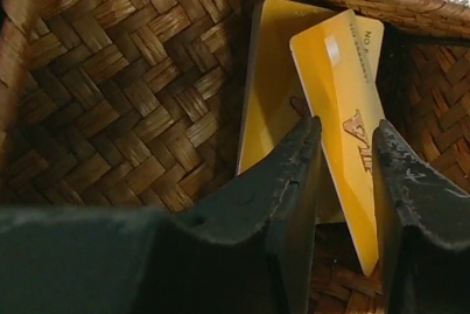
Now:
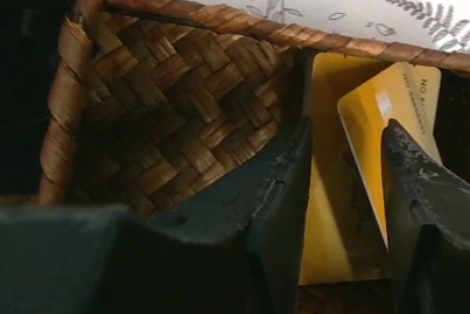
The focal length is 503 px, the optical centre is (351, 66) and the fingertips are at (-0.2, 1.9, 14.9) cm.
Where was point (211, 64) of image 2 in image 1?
[157, 6]
